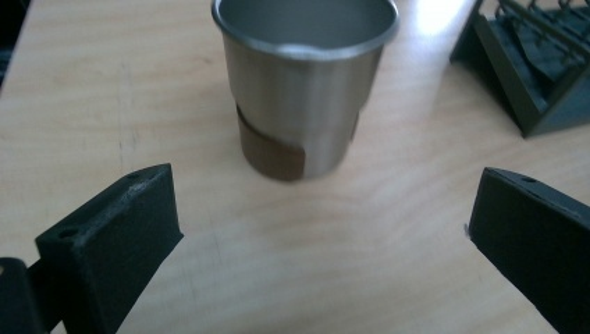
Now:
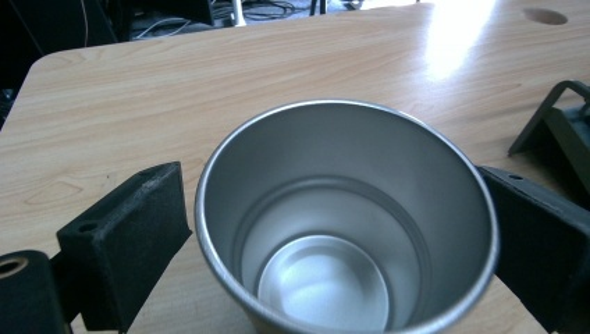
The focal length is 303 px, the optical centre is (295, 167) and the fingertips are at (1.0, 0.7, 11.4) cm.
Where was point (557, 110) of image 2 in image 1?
[481, 16]
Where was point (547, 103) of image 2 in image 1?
[474, 10]
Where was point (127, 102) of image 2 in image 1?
[133, 14]
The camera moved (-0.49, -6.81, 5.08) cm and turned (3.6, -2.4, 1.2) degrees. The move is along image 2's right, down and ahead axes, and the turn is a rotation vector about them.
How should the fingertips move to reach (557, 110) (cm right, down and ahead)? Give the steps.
Match in image 1: (481, 16)
Lens distortion: small
Corrected for the turn = (481, 16) rotated by (-3.6, 2.4, -1.2) degrees = (490, 32)
Shift in y = 32 − 110 = -78 px
Pixels from centre = 32 − 167 = -135 px
Depth = (focal length × move down − pixels from centre × move ahead) ÷ shift = (303 × (-6.81) − (-135) × 5.08) ÷ (-78) = (-2063.43 − (-685.8)) ÷ (-78) = -1377.63 ÷ (-78) = 17.7 cm
Right of the camera ≈ 15.5 cm
Down from the camera ≈ -3.3 cm
From the fingertips = (right, down, depth) − fingertips = (15.5, -3.3, 17.7) − (1.0, 0.7, 11.4) = (14.5, -4.0, 6.3) cm
If I closed now, would that point be between the fingertips? no
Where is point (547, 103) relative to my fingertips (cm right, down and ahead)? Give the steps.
Match in image 1: (474, 10)
Lens distortion: small
Corrected for the turn = (474, 10) rotated by (-3.6, 2.4, -1.2) degrees = (483, 26)
Shift in y = 26 − 103 = -77 px
Pixels from centre = 26 − 167 = -141 px
Depth = (focal length × move down − pixels from centre × move ahead) ÷ shift = (303 × (-6.81) − (-141) × 5.08) ÷ (-77) = (-2063.43 − (-716.28)) ÷ (-77) = -1347.15 ÷ (-77) = 17.5 cm
Right of the camera ≈ 14.8 cm
Down from the camera ≈ -3.7 cm
From the fingertips = (right, down, depth) − fingertips = (14.8, -3.7, 17.5) − (1.0, 0.7, 11.4) = (13.8, -4.4, 6.1) cm
If I closed now, would that point be between the fingertips? no
